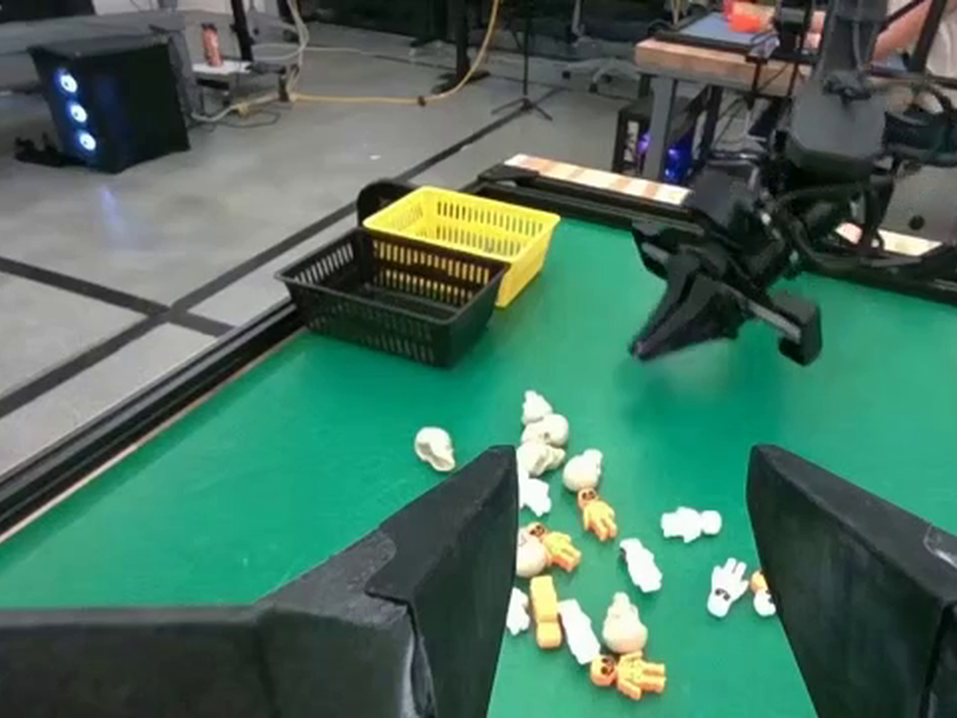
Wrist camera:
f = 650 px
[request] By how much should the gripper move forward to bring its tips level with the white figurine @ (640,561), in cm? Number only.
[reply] 20.0
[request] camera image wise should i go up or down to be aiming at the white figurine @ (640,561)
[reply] down
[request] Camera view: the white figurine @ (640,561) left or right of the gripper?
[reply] right
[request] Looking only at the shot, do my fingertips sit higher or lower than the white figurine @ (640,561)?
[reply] higher
